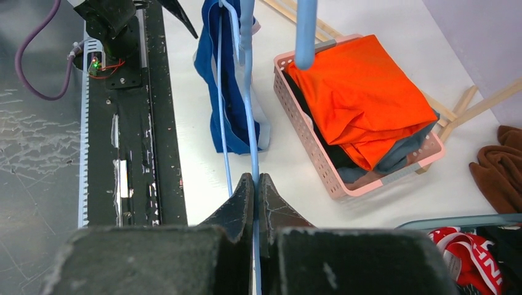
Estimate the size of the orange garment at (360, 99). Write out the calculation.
Actual size: about 22.2 cm
Opposite edges: (323, 51), (394, 143)
Size in pixels = sqrt((394 - 323)^2 + (143 - 51)^2) = 116 px
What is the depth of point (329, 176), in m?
0.460
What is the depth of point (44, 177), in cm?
45.8
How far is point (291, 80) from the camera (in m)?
0.502
